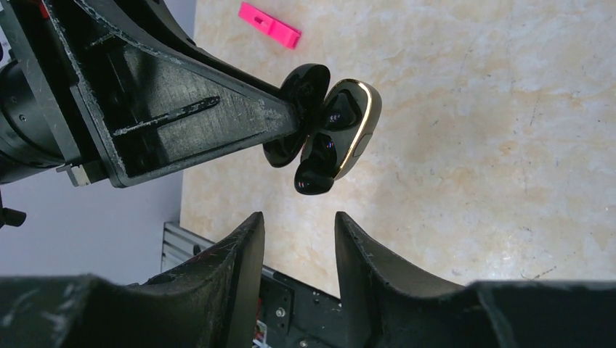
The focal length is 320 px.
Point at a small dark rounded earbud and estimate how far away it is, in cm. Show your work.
Position in the image: (313, 180)
Endpoints: (314, 157), (314, 194)
Size in pixels = 194 − 157 = 37 px
True size ≈ 1.8 cm
Distance = focal length × true size ÷ size in pixels = 320 × 1.8 ÷ 37 = 15.6 cm
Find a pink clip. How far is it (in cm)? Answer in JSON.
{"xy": [274, 28], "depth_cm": 47.8}
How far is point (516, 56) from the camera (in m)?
0.29
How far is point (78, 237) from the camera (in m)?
0.59
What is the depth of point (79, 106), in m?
0.13
